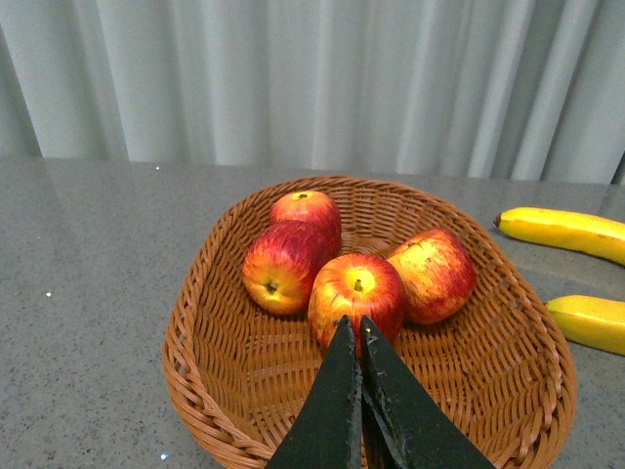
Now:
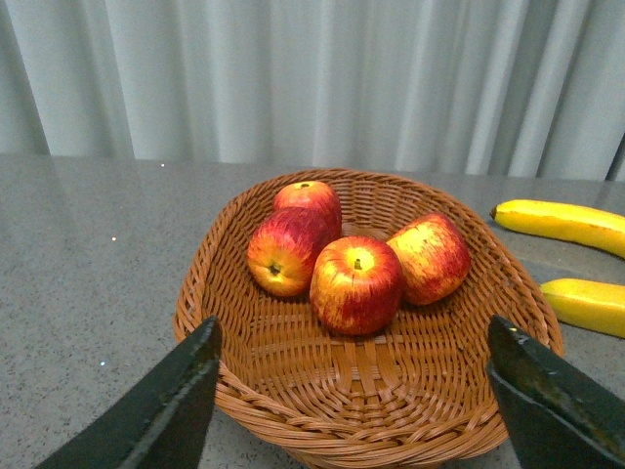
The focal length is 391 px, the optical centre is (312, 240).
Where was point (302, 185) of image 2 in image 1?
[300, 195]
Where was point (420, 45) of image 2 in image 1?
[422, 45]
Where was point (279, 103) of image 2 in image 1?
[277, 104]
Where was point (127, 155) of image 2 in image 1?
[121, 157]
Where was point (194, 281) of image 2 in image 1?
[186, 305]
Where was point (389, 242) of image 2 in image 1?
[390, 260]
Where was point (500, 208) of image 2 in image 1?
[504, 216]
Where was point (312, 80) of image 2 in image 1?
[311, 81]
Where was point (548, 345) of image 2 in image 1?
[560, 379]
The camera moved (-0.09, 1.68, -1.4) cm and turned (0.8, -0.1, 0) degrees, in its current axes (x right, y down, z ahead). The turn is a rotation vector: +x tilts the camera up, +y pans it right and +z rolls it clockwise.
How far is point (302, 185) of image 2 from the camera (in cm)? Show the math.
Same point in image 1: (300, 195)
Lens distortion: small
Corrected for the turn = (300, 195) rotated by (-0.8, 0.1, 0) degrees = (301, 201)
Disparity in y = 201 - 185 = 16 px
Pixels from centre = 201 - 240 = -39 px
Depth = (focal length * move down - pixels from centre * move ahead) / disparity = (391 * 1.68 - (-39) * (-1.4)) / 16 = (656.88 - 54.6) / 16 = 602.28 / 16 = 37.6 cm
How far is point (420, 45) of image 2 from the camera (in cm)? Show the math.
Same point in image 1: (422, 45)
Lens distortion: small
Corrected for the turn = (422, 45) rotated by (-0.8, 0.1, 0) degrees = (422, 52)
Disparity in y = 52 - 45 = 7 px, too small to triangulate
Depth by eye ≈ 57.0 cm
